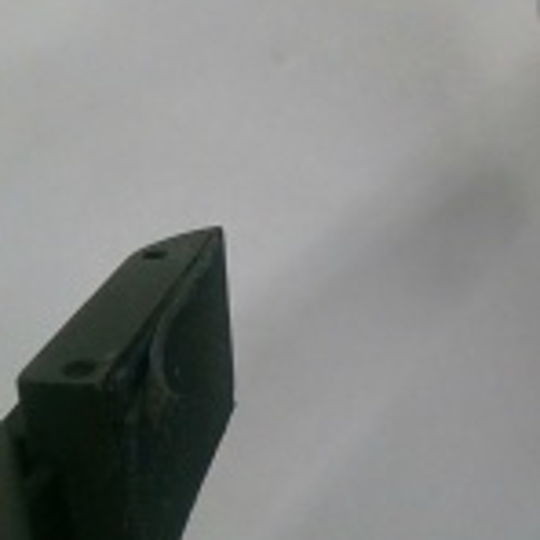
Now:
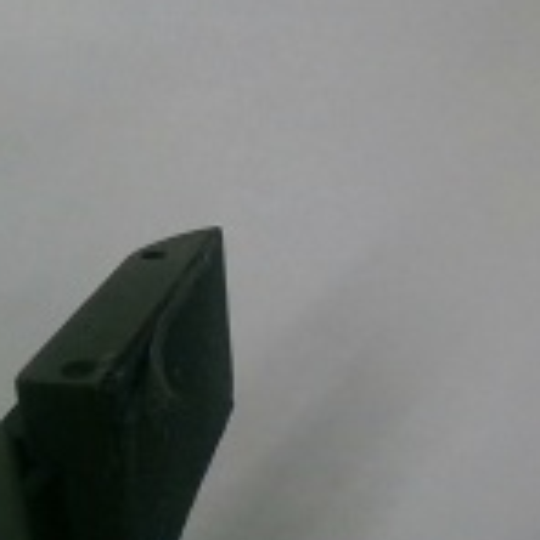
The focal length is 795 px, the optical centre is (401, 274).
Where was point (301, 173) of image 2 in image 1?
[334, 384]
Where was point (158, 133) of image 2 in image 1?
hidden
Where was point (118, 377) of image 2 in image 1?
on the gripper
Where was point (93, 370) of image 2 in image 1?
on the gripper
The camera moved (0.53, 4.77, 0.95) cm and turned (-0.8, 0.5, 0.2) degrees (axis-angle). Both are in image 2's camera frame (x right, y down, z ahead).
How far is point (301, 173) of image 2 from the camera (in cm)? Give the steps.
Match in image 1: (334, 384)
Lens distortion: small
With the camera's turn undone = (334, 384) rotated by (0.8, -0.5, -0.2) degrees = (328, 373)
Parallax in y = 373 - 173 = 200 px
Pixels from centre = 373 - 274 = 99 px
Depth = (focal length × move down - pixels from centre × move ahead) / parallax = (795 × 4.77 - 99 × 0.95) / 200 = (3792.15 - 94.05) / 200 = 3698.1 / 200 = 18.5 cm
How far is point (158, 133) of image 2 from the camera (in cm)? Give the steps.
Match in image 1: hidden, so can't triangulate
Depth by eye ≈ 17.9 cm
